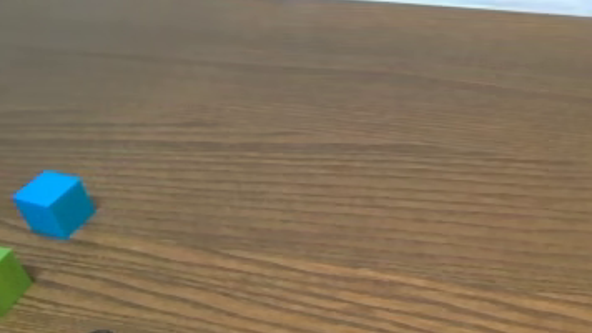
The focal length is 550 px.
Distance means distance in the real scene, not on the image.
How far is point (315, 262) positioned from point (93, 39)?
14.64 inches

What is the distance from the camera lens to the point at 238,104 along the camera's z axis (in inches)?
17.54

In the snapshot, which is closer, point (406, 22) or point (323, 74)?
point (323, 74)

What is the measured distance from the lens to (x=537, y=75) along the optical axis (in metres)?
0.439

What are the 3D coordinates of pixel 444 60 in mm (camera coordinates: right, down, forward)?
(133, -94, 474)

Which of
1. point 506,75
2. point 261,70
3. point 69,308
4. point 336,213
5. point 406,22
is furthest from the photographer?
point 406,22

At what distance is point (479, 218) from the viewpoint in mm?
314

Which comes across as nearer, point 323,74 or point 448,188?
point 448,188

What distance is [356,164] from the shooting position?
0.370 m

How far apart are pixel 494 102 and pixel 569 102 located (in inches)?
2.34

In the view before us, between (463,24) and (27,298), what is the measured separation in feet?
1.419

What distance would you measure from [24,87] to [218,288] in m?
0.301

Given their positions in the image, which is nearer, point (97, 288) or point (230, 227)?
point (97, 288)

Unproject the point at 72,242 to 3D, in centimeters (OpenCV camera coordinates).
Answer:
(-12.7, 4.5, 33.8)

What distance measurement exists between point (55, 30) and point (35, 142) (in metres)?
0.204

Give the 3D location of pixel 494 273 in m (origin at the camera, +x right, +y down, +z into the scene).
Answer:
(0.108, 0.058, 0.280)

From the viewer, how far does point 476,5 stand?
55.7 cm

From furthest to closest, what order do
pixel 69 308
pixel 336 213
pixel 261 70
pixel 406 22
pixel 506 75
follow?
pixel 406 22 > pixel 261 70 > pixel 506 75 > pixel 336 213 > pixel 69 308

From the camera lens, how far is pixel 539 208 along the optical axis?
316 millimetres

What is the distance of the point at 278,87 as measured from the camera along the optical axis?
46.2 centimetres

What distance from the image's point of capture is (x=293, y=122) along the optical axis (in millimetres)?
418

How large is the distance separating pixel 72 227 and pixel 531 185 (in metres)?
0.282

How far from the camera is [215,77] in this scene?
484 mm
